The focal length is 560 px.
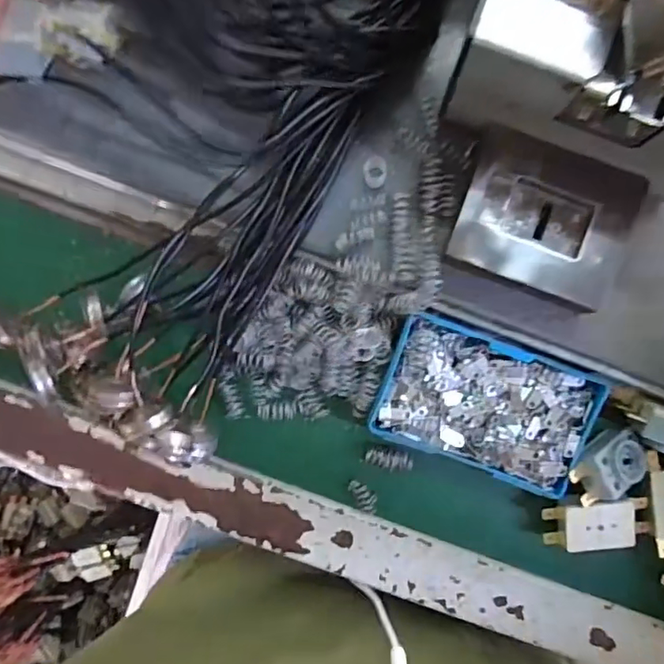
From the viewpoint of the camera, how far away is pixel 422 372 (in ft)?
0.99

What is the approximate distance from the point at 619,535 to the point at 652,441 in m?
0.06

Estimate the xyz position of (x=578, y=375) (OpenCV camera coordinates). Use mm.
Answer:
(135, 24, 300)

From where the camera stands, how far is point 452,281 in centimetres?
29.4

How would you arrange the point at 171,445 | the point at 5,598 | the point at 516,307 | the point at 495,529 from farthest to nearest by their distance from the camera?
1. the point at 5,598
2. the point at 495,529
3. the point at 516,307
4. the point at 171,445

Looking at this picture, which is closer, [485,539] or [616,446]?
[616,446]

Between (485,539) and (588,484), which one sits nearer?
(588,484)

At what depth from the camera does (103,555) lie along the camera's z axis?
81.1cm

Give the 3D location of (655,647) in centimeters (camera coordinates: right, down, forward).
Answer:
(19.2, 18.7, 31.3)

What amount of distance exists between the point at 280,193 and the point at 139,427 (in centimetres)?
13.3

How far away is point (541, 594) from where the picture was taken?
1.044 feet

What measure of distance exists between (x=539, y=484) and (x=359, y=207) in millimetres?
178

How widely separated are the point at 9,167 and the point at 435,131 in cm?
23.5

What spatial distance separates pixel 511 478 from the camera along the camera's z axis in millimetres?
300

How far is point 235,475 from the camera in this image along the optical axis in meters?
0.33

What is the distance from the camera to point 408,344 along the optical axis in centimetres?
30.1

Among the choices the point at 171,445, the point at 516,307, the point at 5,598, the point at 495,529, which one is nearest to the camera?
the point at 171,445

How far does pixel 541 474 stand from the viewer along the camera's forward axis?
11.80 inches

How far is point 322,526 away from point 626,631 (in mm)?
192

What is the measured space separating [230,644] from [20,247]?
253mm

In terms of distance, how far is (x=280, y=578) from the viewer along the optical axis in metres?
0.39

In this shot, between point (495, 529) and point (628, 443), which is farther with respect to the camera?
point (495, 529)

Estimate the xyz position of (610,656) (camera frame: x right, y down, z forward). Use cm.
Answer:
(16.7, 19.4, 31.8)
